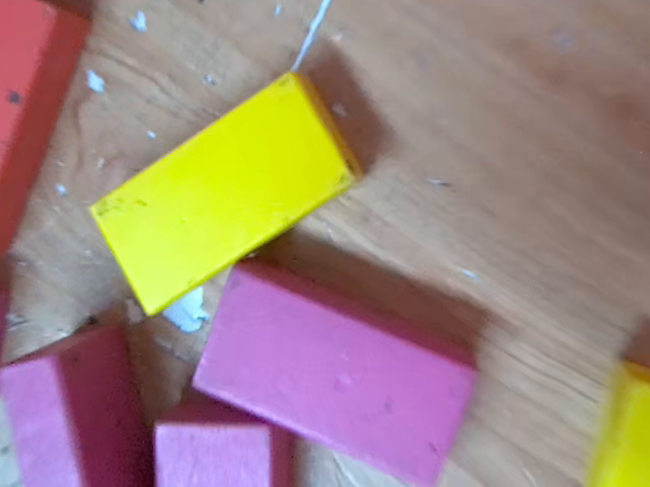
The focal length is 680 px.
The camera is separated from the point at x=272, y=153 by 16 centimetres.
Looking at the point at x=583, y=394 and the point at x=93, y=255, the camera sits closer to the point at x=583, y=394.
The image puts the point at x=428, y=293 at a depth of 17 centimetres.
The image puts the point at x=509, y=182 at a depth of 16 centimetres.
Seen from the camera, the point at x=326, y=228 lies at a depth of 17 centimetres.
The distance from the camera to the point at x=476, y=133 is 16 centimetres.
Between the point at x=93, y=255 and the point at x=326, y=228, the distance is 6 centimetres.
